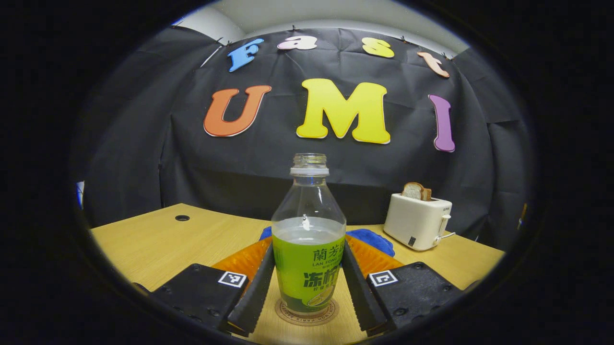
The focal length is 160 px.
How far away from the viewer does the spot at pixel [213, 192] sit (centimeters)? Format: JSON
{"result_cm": 45.9}

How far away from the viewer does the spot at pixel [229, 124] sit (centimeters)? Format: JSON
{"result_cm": 45.4}

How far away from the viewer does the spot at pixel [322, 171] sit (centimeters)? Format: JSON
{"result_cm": 10.3}

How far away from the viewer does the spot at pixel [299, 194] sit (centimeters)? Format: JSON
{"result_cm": 10.4}

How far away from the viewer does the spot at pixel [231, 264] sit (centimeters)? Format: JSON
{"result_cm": 7.9}

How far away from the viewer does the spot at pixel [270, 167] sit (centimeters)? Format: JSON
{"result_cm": 44.1}

